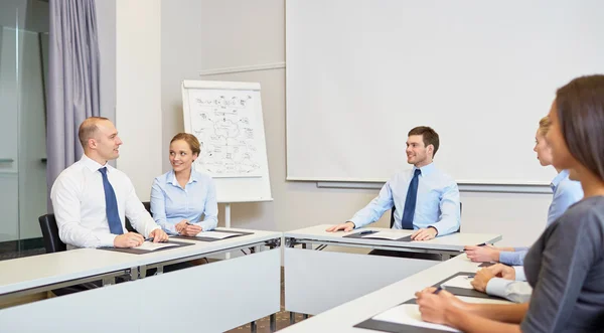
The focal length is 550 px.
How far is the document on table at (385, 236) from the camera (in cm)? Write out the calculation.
Edges: (361, 237), (410, 234)
True size ≈ 26.9 cm
Size in pixels = √((410 - 361)² + (237 - 234)²) = 49 px
Depth = focal length × true size / size in pixels = 550 × 26.9 / 49 = 301.9 cm
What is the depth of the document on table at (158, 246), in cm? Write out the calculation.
Edges: (132, 247), (179, 244)
True size ≈ 23.0 cm
Size in pixels = √((179 - 132)² + (247 - 244)²) = 47 px
Depth = focal length × true size / size in pixels = 550 × 23.0 / 47 = 269.1 cm
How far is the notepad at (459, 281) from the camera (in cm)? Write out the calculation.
Edges: (440, 284), (472, 285)
True size ≈ 10.3 cm
Size in pixels = √((472 - 440)² + (285 - 284)²) = 32 px
Depth = focal length × true size / size in pixels = 550 × 10.3 / 32 = 177.0 cm
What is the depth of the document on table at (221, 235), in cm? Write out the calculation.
Edges: (199, 233), (237, 235)
True size ≈ 22.1 cm
Size in pixels = √((237 - 199)² + (235 - 233)²) = 38 px
Depth = focal length × true size / size in pixels = 550 × 22.1 / 38 = 319.9 cm
